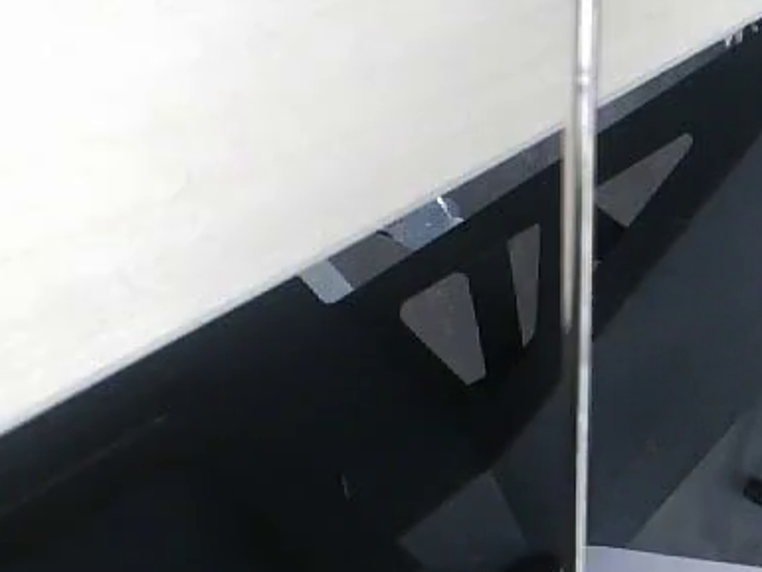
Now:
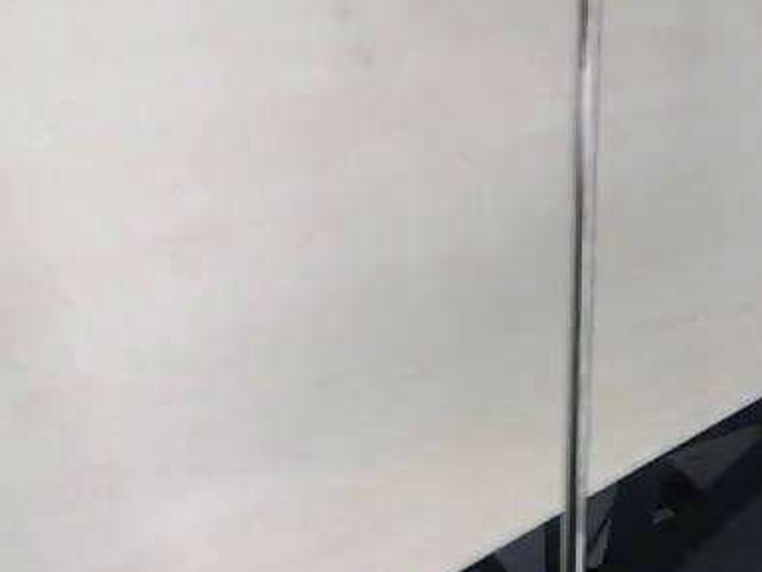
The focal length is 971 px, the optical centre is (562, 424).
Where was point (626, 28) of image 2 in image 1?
out of view
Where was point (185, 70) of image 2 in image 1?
out of view
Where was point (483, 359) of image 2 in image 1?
out of view
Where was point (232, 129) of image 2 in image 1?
out of view
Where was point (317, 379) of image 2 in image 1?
out of view
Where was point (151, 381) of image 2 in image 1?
out of view
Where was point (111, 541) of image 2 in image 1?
out of view
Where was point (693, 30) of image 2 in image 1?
out of view
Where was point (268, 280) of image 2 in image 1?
out of view
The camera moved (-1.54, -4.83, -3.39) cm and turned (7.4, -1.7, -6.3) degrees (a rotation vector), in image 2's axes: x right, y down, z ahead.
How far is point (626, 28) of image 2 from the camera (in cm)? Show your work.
In image 1: out of view, so can't triangulate
Depth by eye ≈ 21.1 cm
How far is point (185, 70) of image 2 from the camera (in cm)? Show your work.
In image 1: out of view, so can't triangulate
Depth by eye ≈ 15.1 cm
